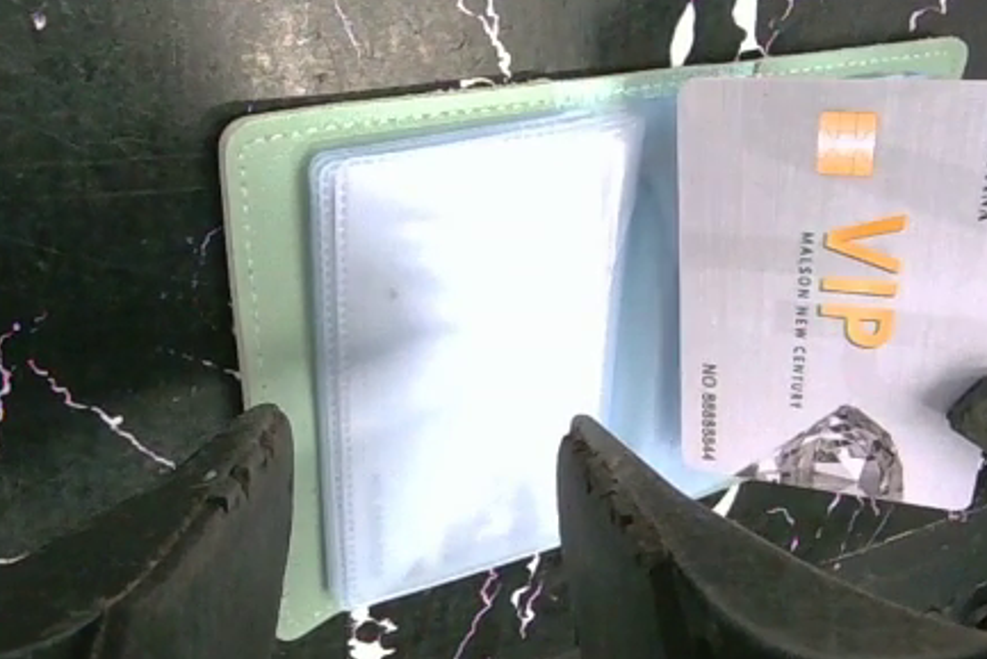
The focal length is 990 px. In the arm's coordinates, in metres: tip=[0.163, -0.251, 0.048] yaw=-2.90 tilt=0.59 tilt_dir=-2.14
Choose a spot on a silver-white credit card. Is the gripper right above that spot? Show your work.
Silver-white credit card: at (860, 181)
Spot straight below the gripper: (359, 347)
Gap right in the image ≈ 0.073 m
Gap up in the image ≈ 0.029 m
Image right, in the arm's axes = (cos(yaw), sin(yaw)) = (cos(-2.90), sin(-2.90)) = (-0.971, -0.239)
Image up, in the arm's axes = (-sin(yaw), cos(yaw)) = (0.239, -0.971)
Move = gap right × image right + gap up × image up = 0.073 × (-0.971, -0.239) + 0.029 × (0.239, -0.971) = (-0.064, -0.046) m
New position = tip + move = (0.163, -0.251) + (-0.064, -0.046) = (0.099, -0.297) m
Length of the move = √((-0.064)² + (-0.046)²) = 0.079 m
Lined up (within 0.02 m)? 0.079 ≥ 0.02, so no
